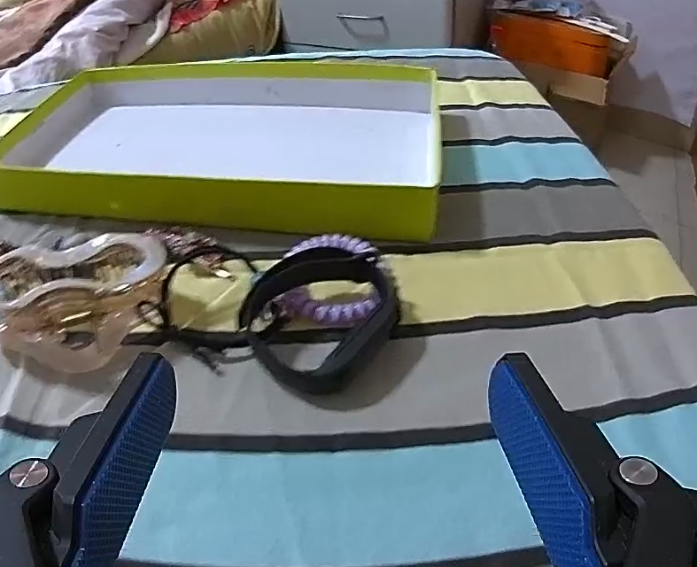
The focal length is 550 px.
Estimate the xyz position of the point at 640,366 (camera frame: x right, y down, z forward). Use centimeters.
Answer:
(12.4, 3.8, 20.7)

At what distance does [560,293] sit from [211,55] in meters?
0.931

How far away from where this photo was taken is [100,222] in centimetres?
28.4

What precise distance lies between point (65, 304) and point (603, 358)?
0.223 meters

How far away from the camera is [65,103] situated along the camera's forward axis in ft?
1.181

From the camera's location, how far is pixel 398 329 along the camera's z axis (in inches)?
9.05

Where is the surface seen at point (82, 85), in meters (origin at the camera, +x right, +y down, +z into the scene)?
(-0.212, -0.154, 0.377)

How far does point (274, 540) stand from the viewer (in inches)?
6.43

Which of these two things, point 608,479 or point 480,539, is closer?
point 608,479

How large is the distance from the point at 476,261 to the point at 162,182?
0.160m

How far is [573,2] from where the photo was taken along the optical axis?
1.126 metres

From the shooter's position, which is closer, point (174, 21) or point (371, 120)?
point (371, 120)

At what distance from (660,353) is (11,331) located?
0.925 feet

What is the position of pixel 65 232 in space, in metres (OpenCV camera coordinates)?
(-0.160, -0.026, 0.279)

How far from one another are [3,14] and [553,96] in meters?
1.283

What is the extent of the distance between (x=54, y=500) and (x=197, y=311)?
0.171m

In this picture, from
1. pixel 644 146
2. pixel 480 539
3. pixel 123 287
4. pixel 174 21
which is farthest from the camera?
pixel 644 146

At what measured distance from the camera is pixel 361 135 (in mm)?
346

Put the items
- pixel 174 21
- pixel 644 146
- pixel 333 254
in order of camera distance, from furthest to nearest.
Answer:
pixel 644 146, pixel 174 21, pixel 333 254

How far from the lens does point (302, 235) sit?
0.275 meters

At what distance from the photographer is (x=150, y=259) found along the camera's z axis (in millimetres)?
220

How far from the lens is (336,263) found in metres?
0.233
